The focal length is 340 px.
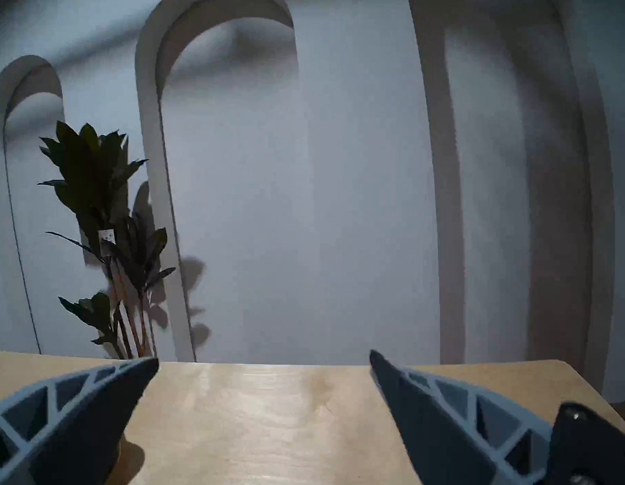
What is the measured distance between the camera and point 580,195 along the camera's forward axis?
150.2cm

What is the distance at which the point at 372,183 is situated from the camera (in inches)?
56.43

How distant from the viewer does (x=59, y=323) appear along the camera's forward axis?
192.5cm

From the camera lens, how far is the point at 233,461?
0.300m

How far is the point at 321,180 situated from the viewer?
145.7 cm

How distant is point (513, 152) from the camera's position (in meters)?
1.532

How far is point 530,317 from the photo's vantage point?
1575 mm

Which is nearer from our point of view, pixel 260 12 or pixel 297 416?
pixel 297 416

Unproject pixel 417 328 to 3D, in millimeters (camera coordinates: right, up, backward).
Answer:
(463, -369, -1461)

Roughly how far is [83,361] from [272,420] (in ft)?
1.478

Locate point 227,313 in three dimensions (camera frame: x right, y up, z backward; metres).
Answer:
(-0.458, -0.389, -1.769)

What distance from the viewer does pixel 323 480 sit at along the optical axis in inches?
10.75

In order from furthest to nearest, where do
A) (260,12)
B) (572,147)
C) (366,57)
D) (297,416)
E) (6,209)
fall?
(6,209), (260,12), (572,147), (366,57), (297,416)

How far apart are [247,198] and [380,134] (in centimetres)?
70.3

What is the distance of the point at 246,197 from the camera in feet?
5.573

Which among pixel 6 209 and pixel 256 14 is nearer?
pixel 256 14

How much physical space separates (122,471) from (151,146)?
163.3 centimetres

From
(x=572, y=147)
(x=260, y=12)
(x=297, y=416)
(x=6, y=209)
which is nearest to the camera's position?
(x=297, y=416)

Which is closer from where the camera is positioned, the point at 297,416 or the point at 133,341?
the point at 297,416

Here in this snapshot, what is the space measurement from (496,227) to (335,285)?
2.585 feet

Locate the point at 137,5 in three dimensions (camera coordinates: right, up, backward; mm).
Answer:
(-845, 1216, -1471)

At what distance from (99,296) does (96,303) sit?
39 millimetres

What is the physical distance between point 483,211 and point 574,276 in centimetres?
55.4
